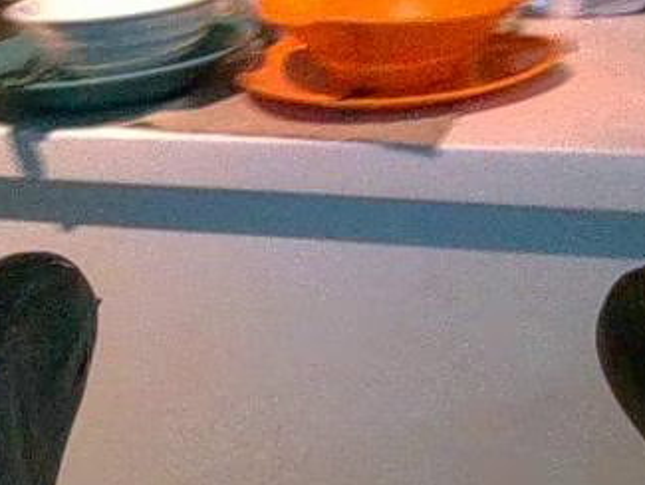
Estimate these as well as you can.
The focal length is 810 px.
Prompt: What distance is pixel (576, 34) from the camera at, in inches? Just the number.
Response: 26.0

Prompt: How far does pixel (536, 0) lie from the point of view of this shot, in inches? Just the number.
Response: 28.2

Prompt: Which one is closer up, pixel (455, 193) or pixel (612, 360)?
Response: pixel (612, 360)

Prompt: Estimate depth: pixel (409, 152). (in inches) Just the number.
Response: 17.8

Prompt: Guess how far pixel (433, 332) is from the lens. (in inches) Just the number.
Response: 20.3

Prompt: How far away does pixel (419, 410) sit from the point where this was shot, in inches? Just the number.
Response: 21.7

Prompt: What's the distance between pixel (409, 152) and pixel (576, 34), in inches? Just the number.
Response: 11.2

